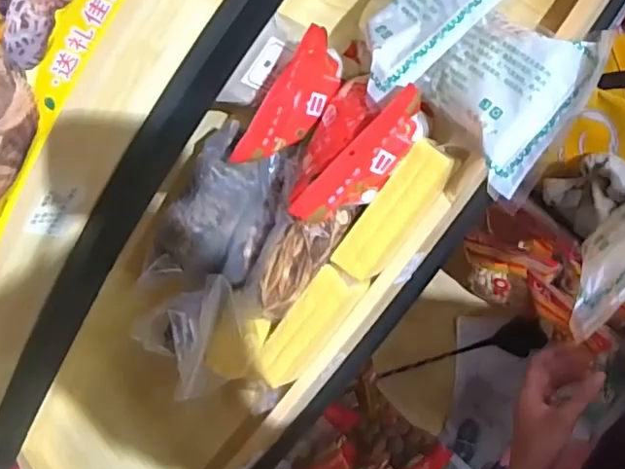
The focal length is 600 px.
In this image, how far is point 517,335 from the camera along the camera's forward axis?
942mm

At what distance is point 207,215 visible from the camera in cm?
63.6

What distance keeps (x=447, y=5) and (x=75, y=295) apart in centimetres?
37.5

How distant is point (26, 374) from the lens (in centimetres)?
42.2

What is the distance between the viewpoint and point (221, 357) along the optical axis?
0.645 meters

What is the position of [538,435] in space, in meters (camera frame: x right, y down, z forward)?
(0.217, 0.211, 0.548)

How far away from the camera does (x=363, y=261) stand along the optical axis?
1.897 feet

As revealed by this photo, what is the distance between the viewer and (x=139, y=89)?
0.320 m

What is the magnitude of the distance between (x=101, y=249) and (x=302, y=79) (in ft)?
0.873

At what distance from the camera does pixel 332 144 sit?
0.507 metres

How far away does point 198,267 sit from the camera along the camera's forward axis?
67.5 centimetres

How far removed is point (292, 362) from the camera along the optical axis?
62.8 centimetres

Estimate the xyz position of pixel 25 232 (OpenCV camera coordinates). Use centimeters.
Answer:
(-17.5, 0.6, 33.4)

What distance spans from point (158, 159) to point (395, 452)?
2.673 feet

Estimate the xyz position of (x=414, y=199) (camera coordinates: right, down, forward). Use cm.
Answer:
(9.6, -3.3, 55.9)
